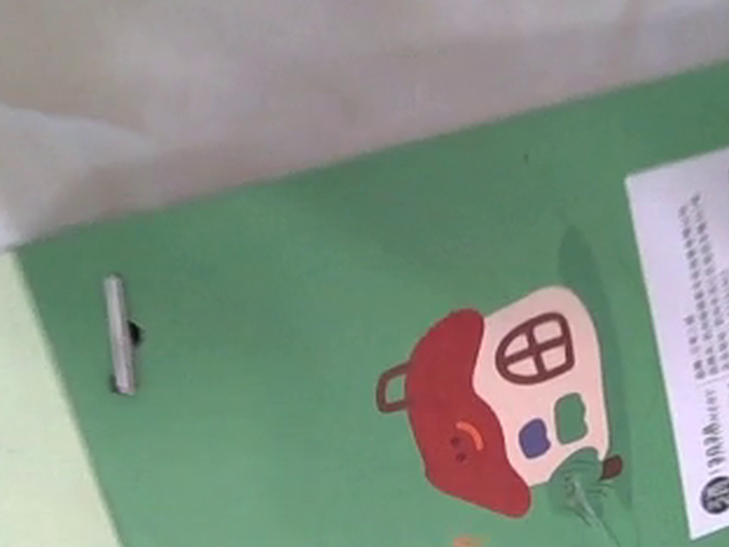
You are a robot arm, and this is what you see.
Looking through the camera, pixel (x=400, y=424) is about 0.137 m away.
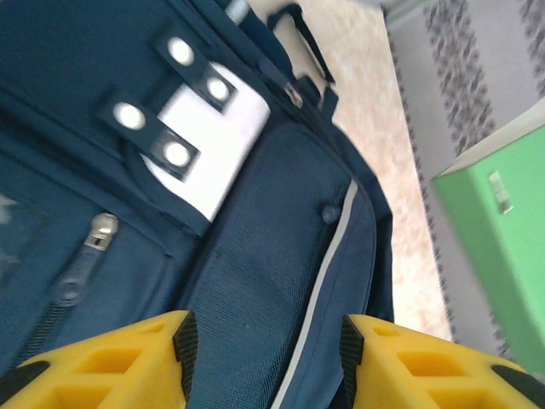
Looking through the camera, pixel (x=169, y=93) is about 0.208 m away.
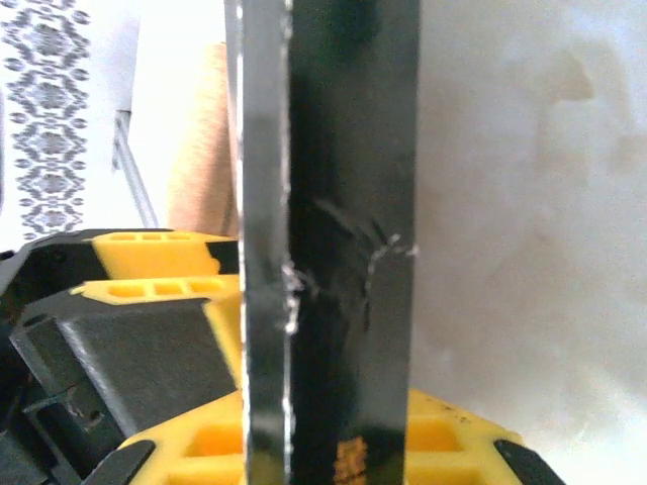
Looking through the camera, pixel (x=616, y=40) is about 0.085 m away.
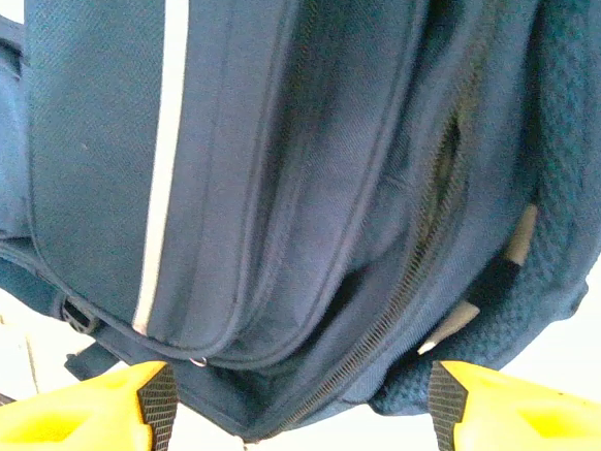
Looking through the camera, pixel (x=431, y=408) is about 0.094 m away.
